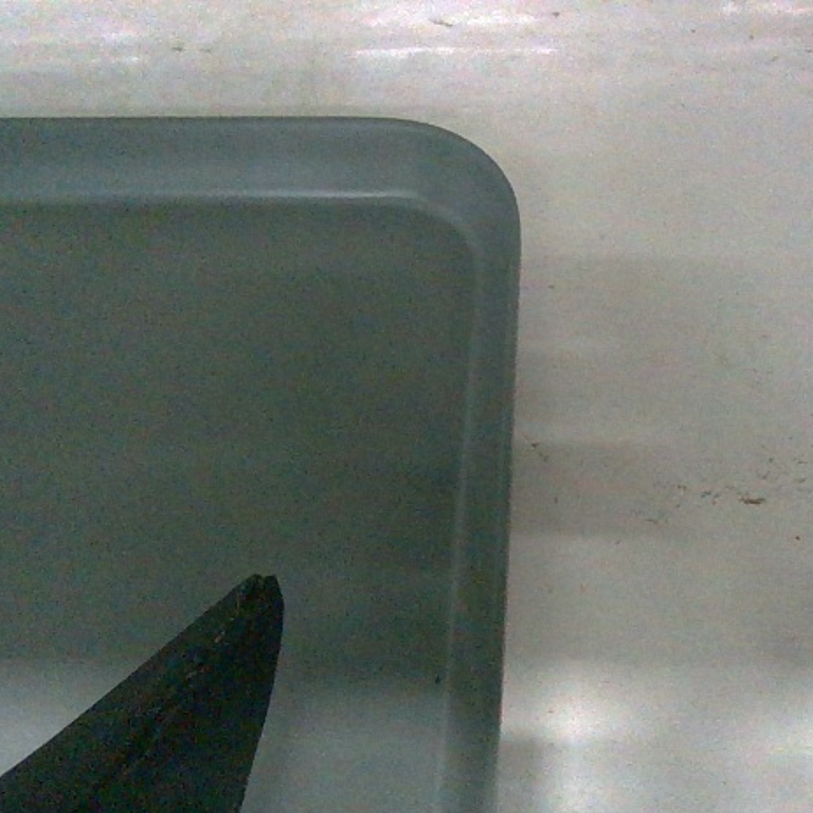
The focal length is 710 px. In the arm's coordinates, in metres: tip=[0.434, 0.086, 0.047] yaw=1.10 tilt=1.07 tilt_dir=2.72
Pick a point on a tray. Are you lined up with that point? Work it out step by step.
Tray: at (222, 341)
Going straight down, the gripper lands at: (562, 632)
Error right in the picture ≈ -0.075 m
Error up in the picture ≈ 0.066 m
Picture right, in the arm's axes = (cos(yaw), sin(yaw)) = (cos(1.10), sin(1.10)) = (0.454, 0.891)
Picture up, in the arm's axes = (-sin(yaw), cos(yaw)) = (-0.891, 0.454)
Move = error right · picture right + error up · picture up = -0.075 · (0.454, 0.891) + 0.066 · (-0.891, 0.454) = (-0.093, -0.037) m
New position = tip + move = (0.434, 0.086) + (-0.093, -0.037) = (0.341, 0.049) m
Distance to move = √((-0.093)² + (-0.037)²) = 0.100 m
Lined up (within 0.02 m)? 0.100 ≥ 0.02, so no
